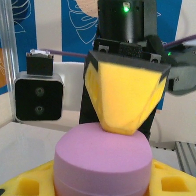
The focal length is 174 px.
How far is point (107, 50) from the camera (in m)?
0.15
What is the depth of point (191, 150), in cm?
64.3
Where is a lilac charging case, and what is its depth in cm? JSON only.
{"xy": [102, 154], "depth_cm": 6.0}
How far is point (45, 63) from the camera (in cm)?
15.3
